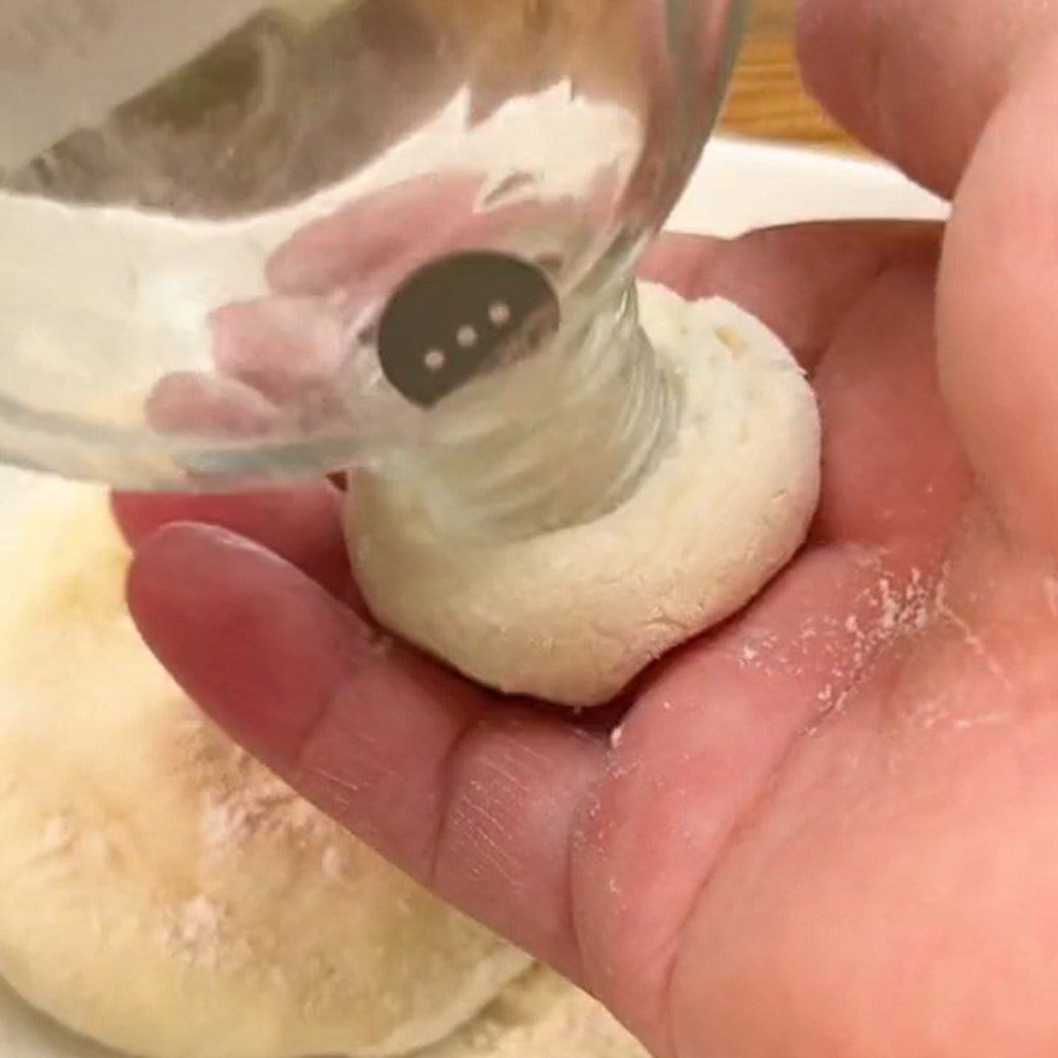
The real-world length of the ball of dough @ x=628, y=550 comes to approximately 4.8 centimeters.
